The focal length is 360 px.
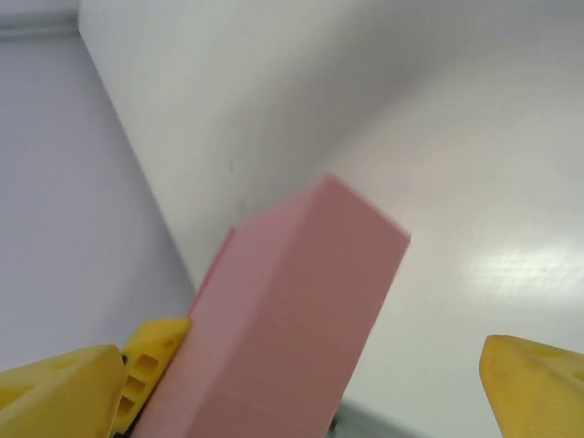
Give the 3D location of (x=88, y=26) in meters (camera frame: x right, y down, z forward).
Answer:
(-0.386, -0.361, 0.664)

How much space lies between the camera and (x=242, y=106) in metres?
0.363

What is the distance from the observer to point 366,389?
0.391m

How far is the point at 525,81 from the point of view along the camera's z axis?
0.551 ft

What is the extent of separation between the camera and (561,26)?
151 mm

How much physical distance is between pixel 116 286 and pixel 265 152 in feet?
1.601

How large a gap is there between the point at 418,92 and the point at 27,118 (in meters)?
0.705

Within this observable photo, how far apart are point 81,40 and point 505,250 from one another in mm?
822

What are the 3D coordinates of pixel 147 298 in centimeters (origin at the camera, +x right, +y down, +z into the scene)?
(-29.3, 16.0, 71.1)

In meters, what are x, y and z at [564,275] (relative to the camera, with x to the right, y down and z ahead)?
(0.144, 0.030, 0.187)

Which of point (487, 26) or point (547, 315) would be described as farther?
point (547, 315)

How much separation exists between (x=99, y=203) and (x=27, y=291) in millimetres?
189

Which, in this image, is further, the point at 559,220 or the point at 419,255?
the point at 419,255

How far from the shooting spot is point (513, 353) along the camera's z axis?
80 millimetres

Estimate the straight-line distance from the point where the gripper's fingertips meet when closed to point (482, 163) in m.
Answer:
0.163

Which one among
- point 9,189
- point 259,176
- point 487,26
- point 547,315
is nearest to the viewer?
point 487,26

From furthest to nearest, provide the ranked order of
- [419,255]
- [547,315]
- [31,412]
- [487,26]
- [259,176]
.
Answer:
[259,176] → [419,255] → [547,315] → [487,26] → [31,412]

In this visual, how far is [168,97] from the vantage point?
50.0 cm

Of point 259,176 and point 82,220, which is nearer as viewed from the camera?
point 259,176

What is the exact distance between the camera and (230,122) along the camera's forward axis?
1.291 feet

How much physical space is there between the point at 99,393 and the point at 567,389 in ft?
0.326

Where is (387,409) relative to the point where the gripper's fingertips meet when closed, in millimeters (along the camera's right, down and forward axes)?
(98, 166, 280)

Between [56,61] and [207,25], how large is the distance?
49.3 centimetres

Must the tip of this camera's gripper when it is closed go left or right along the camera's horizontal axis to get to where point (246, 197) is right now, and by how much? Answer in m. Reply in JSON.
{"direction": "left", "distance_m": 0.058}

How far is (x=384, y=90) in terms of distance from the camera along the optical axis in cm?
22.9

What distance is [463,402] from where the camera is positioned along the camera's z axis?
0.927ft

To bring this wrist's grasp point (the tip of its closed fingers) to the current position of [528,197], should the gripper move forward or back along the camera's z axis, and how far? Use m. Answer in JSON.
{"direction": "forward", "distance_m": 0.093}
